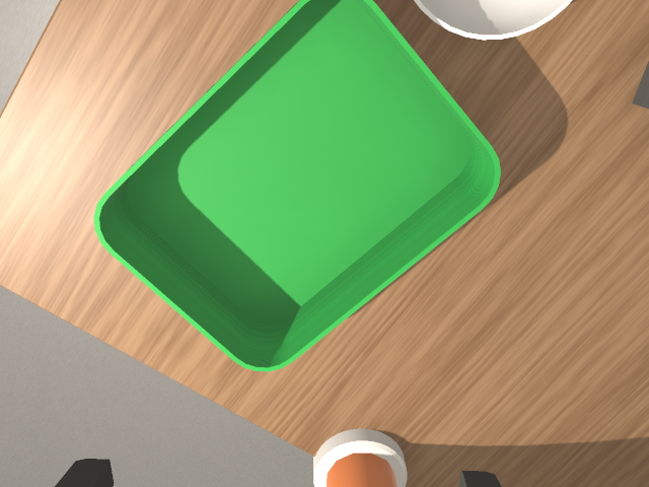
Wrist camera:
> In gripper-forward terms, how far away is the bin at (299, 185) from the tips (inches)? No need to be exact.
14 inches
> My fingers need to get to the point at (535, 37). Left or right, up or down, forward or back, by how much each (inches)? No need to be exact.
right by 6 inches, up by 2 inches, forward by 15 inches
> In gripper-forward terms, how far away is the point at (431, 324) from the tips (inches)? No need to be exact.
14 inches
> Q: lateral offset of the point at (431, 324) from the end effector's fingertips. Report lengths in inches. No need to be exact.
right by 4 inches
